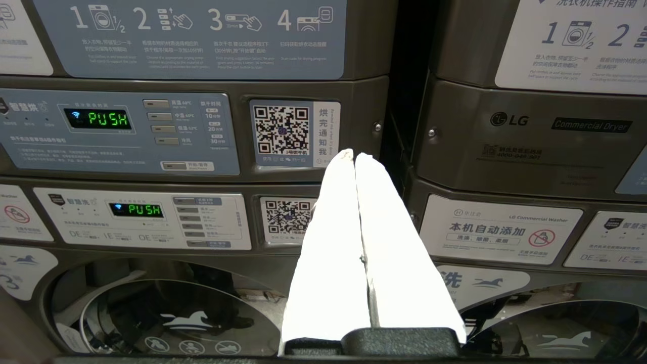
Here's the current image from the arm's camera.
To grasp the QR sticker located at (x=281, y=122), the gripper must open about 2.5 inches.
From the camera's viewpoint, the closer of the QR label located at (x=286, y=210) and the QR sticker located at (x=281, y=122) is the QR sticker.
